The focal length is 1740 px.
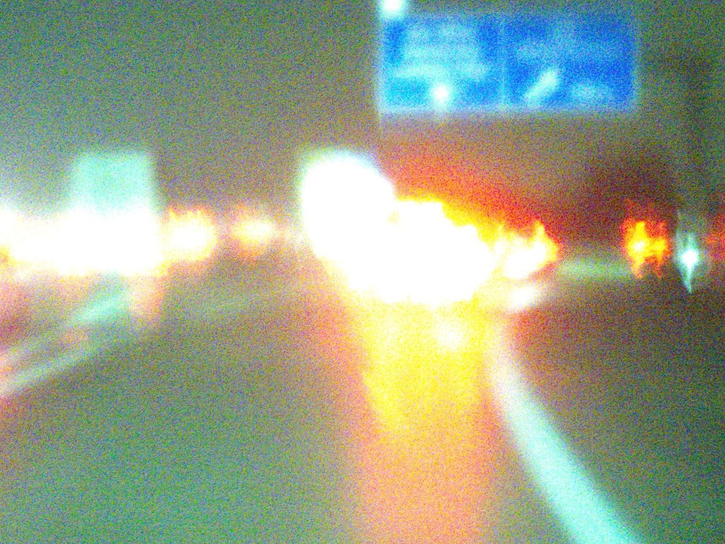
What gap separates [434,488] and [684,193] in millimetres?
45349

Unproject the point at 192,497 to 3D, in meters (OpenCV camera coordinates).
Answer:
(-0.97, 1.28, 9.93)

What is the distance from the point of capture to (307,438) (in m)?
12.9

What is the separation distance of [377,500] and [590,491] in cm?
137

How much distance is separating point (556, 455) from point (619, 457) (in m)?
0.46

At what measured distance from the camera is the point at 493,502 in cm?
996

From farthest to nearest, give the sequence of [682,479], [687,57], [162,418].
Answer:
[687,57]
[162,418]
[682,479]

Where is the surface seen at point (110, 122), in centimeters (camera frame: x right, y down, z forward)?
(-789, -464, 5443)

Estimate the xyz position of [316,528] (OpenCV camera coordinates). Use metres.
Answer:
(-0.24, 1.32, 9.04)

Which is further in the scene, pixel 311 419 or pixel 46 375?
pixel 46 375

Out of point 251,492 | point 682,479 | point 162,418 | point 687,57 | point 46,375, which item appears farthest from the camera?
point 687,57

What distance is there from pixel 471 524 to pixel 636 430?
500 cm

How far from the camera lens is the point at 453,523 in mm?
9247

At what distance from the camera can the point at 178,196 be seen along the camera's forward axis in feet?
180

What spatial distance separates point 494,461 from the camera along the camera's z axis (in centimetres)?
1172

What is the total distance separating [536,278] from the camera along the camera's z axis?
203 feet

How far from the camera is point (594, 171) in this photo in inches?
2165

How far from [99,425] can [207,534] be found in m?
5.20

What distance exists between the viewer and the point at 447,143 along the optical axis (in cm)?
5517

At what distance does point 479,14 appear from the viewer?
5492 cm

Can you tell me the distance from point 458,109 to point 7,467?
4454cm

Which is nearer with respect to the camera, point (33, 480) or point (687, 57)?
point (33, 480)

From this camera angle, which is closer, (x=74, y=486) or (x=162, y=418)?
(x=74, y=486)
